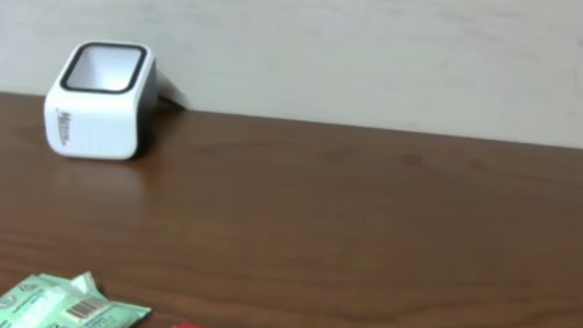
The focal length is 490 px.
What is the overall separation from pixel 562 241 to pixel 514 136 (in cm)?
19.5

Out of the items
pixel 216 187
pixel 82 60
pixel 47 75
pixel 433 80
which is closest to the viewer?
pixel 216 187

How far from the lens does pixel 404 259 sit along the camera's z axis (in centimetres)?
38.6

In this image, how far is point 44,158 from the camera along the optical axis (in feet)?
1.632

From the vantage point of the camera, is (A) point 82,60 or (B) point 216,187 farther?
(A) point 82,60

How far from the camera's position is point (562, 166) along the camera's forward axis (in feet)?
1.786

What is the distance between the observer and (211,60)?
0.586 metres

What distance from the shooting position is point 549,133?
1.880 feet

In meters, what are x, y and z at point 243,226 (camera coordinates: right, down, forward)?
(-0.040, 0.053, 0.415)

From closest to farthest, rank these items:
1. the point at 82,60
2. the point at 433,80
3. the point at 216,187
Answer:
the point at 216,187
the point at 82,60
the point at 433,80

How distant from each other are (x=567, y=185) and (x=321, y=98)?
0.955ft

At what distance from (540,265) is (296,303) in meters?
0.208

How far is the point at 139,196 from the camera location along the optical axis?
0.447m

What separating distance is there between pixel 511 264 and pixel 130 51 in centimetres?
43.0

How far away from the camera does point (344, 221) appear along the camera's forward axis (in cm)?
42.7

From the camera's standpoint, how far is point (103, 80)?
0.509 metres

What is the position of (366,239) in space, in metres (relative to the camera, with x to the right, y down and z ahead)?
(0.064, 0.064, 0.406)

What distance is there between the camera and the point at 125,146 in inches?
19.19

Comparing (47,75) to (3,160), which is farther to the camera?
(47,75)

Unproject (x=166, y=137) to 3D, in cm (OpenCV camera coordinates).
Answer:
(-13.8, -2.9, 55.4)

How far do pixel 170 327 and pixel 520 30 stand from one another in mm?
464

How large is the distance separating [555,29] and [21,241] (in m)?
0.552

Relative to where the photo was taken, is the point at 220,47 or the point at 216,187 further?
the point at 220,47
